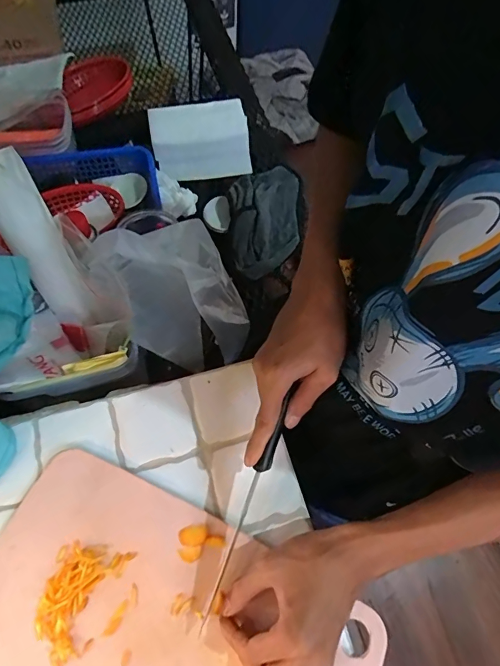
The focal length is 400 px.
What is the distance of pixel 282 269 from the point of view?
716 millimetres

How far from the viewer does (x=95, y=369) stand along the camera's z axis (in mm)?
449

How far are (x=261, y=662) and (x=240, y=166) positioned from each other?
0.792 metres

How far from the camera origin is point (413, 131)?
0.222m

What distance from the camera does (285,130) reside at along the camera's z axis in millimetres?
1259

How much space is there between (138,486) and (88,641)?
0.130 meters

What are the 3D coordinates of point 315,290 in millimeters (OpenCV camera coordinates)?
(54, -36, 342)

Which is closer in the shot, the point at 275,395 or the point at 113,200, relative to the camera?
the point at 275,395

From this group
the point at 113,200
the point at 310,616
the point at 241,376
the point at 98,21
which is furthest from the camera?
the point at 98,21

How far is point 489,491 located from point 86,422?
0.374 meters

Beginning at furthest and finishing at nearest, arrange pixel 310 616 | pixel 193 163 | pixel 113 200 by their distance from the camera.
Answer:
pixel 193 163 > pixel 113 200 > pixel 310 616

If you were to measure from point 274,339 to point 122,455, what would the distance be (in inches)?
7.80

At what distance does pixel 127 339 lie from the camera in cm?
46.7

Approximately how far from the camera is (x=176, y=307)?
0.483 meters

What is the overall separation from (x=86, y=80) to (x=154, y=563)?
95.2 centimetres

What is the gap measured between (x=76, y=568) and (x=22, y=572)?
0.055 meters

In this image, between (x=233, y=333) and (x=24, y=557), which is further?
(x=233, y=333)

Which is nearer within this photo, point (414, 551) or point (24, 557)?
point (414, 551)

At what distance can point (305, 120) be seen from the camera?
125.7 centimetres

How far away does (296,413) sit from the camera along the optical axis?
1.173 feet

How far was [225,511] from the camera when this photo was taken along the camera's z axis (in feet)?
1.242

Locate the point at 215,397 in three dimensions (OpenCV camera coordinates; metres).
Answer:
(-0.038, 0.071, 0.429)

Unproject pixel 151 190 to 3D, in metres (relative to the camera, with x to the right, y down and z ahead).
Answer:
(-0.187, -0.267, 0.755)
